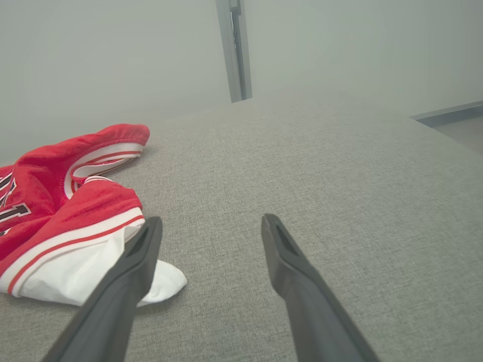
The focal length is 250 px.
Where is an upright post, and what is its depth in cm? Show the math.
Location: (234, 50)
Edge pixels: (223, 51), (247, 48)
Apparent size = sqrt((247 - 223)^2 + (51 - 48)^2) = 24 px
Real size ≈ 6.5 cm
Depth = focal length * real size / apparent size = 250 * 6.5 / 24 = 67.7 cm
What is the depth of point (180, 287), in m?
0.164
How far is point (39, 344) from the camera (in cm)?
16.1
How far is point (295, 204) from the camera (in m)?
0.210
